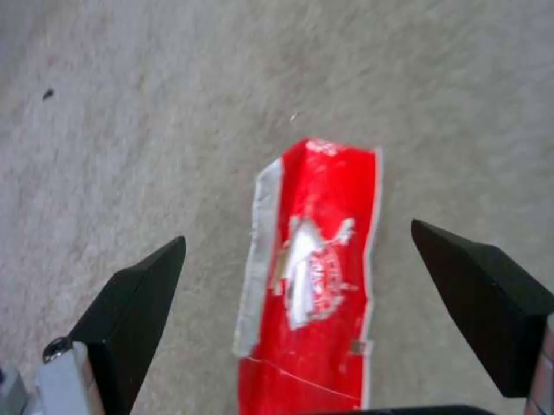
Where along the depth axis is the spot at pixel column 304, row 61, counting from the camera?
About 25.1 centimeters.
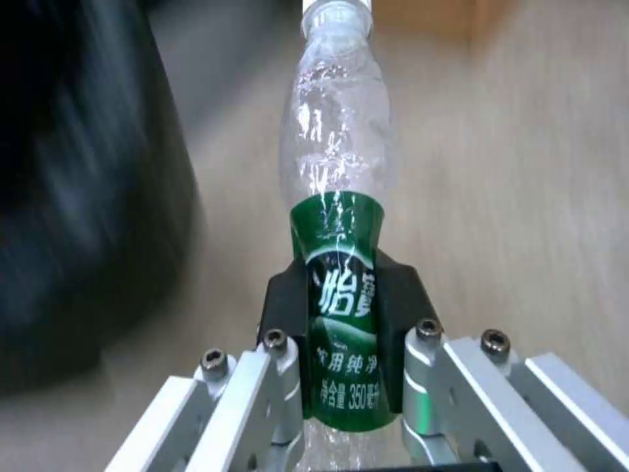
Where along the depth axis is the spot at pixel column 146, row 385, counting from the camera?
About 39.2 centimeters.
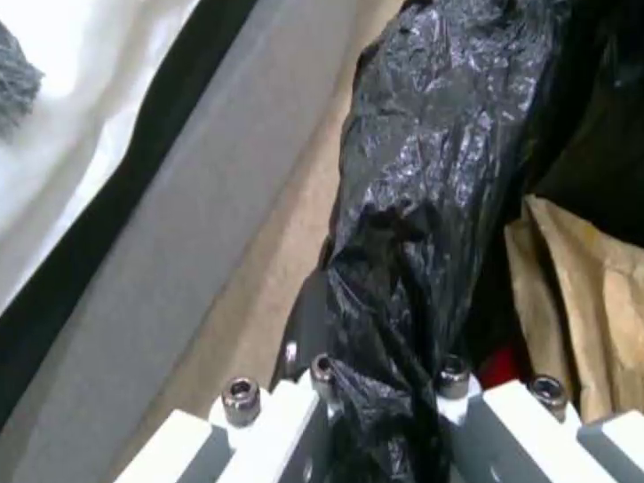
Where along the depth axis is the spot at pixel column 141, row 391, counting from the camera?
About 49.8 centimeters.
